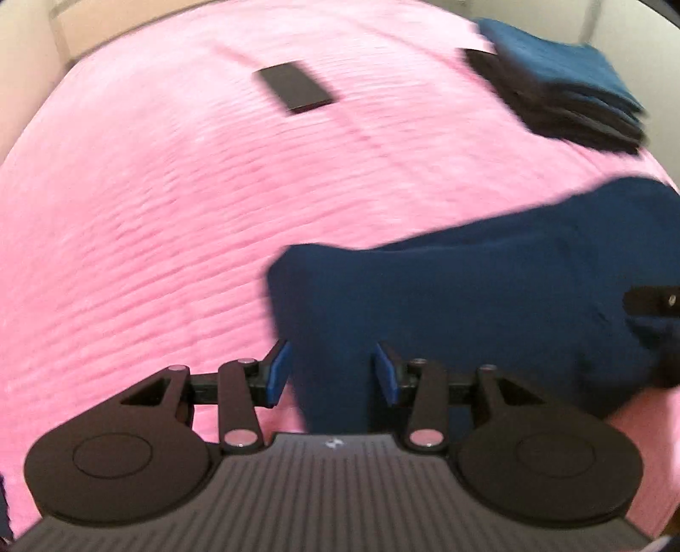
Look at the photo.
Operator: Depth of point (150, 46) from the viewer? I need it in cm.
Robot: ~66.6 cm
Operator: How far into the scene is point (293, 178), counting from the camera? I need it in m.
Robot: ~0.338 m
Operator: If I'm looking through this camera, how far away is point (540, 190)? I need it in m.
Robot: ~0.335 m
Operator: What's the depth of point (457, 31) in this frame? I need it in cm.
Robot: ~62.9 cm
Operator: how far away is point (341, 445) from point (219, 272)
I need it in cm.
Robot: ~24.4 cm
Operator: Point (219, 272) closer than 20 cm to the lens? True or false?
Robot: False
